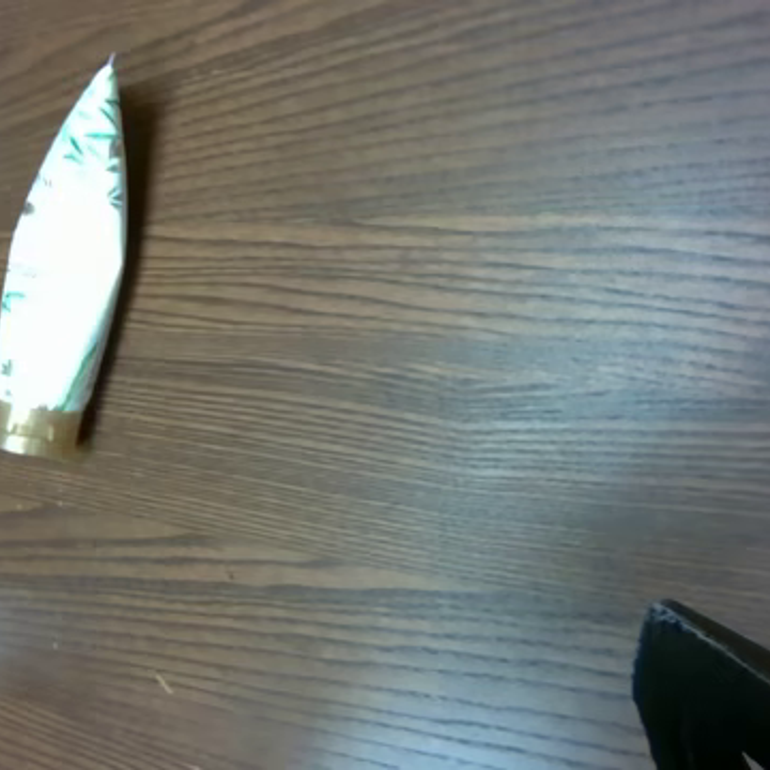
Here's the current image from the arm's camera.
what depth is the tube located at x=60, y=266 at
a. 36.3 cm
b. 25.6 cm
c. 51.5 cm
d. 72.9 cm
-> a
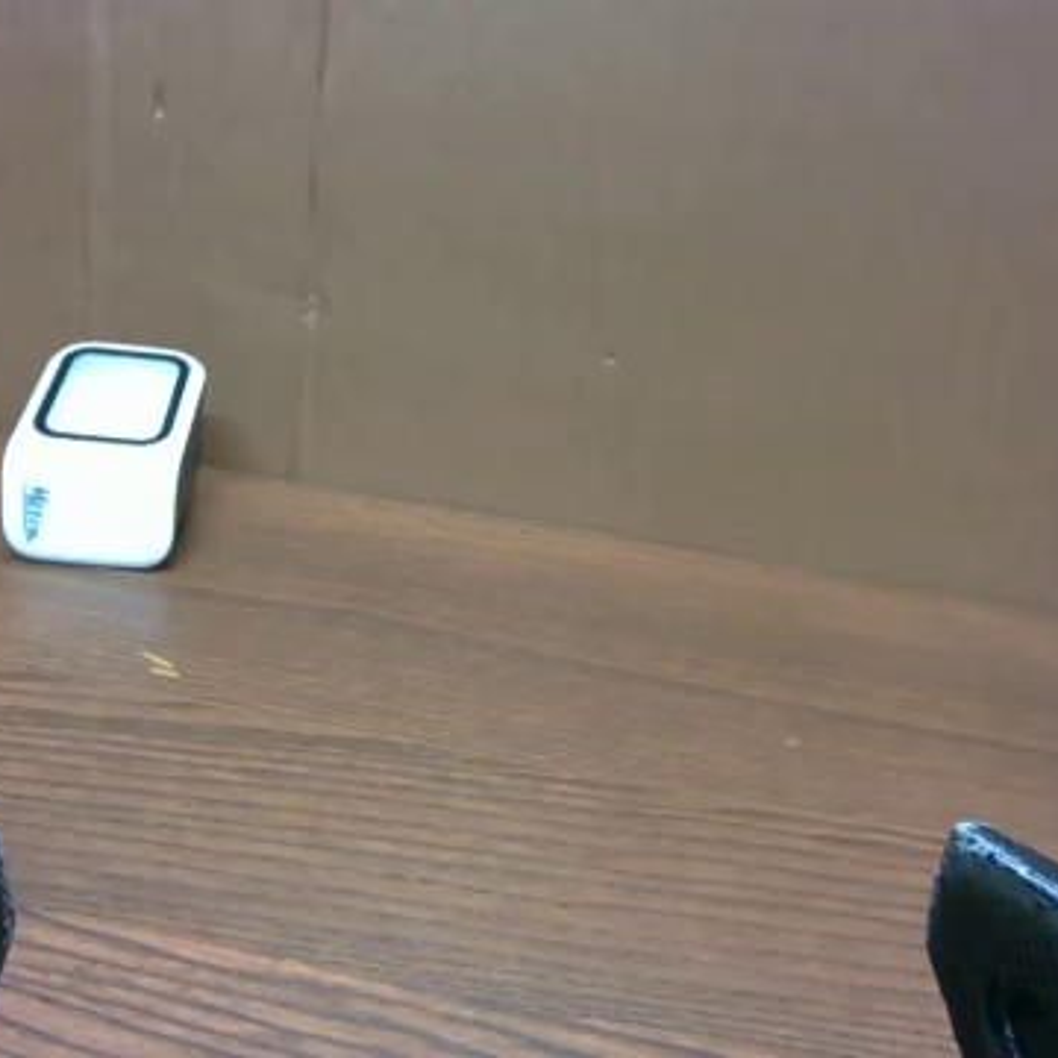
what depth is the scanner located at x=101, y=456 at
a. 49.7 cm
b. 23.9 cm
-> a
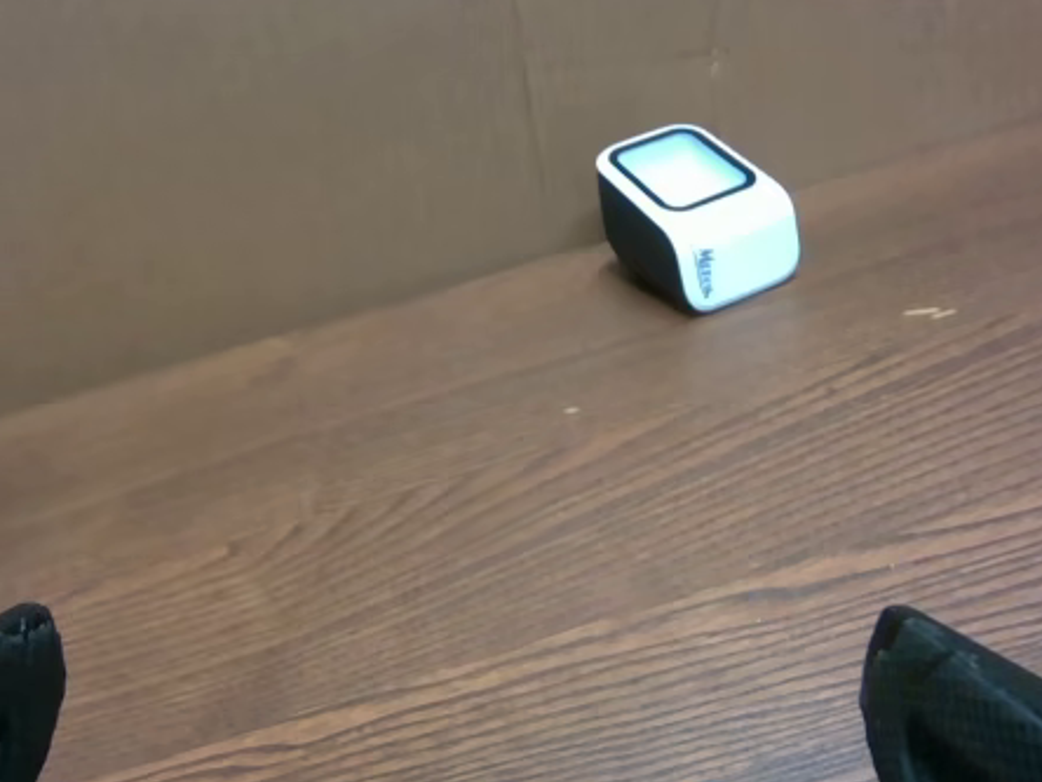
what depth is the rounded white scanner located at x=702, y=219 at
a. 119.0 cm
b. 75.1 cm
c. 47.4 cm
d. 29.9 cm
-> c
